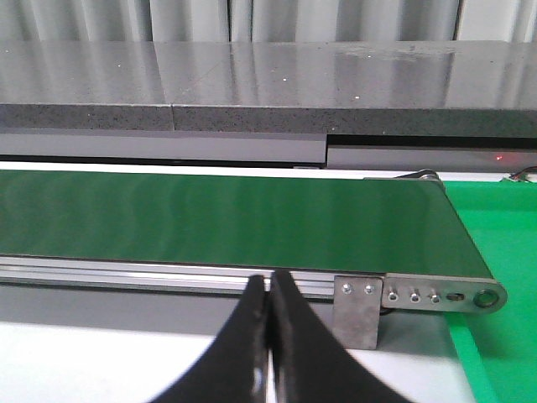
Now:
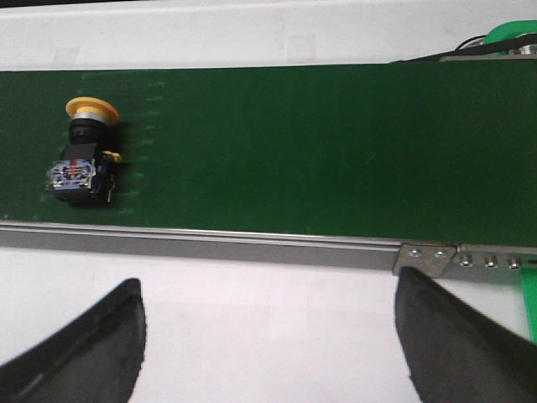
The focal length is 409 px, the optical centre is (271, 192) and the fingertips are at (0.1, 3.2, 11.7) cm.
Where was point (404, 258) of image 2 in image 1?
[338, 295]
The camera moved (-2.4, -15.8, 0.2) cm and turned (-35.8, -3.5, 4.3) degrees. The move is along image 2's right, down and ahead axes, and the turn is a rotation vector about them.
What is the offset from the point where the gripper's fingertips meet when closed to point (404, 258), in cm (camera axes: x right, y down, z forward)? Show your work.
Same point in image 1: (338, 295)
Lens distortion: small
With the camera's turn undone = (338, 295) rotated by (35.8, 3.5, -4.3) degrees = (366, 22)
Disparity in y = 22 − 258 = -236 px
Pixels from centre = 22 − 192 = -170 px
Depth = (focal length × move down − pixels from centre × move ahead) ÷ disparity = (409 × (-15.8) − (-170) × 0.2) ÷ (-236) = (-6462.2 − (-34)) ÷ (-236) = -6428.2 ÷ (-236) = 27.2 cm
Right of the camera = (x − centre x) × depth ÷ focal length = (404 − 271) × 27.2 ÷ 409 = 8.8 cm
Down from the camera = (y − centre y) × depth ÷ focal length = (258 − 192) × 27.2 ÷ 409 = 4.4 cm
Offset = (right, down, depth) − fingertips = (8.8, 4.4, 27.2) − (0.1, 3.2, 11.7) = (8.7, 1.2, 15.5) cm
If I closed now, would that point be between the fingertips? no
